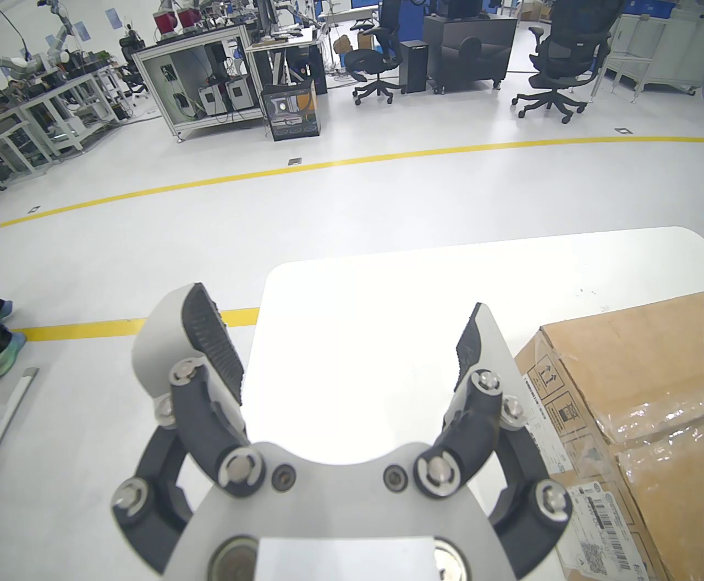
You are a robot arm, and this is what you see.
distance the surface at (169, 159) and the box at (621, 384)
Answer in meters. Around 3.423 m, point to point.
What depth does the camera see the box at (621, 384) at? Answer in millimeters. About 219 mm from the camera.
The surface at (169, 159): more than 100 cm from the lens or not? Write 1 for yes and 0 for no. 1
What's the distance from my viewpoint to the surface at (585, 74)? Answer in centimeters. Somewhere near 221.3 cm.
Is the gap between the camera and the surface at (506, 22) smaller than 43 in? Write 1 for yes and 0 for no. 0
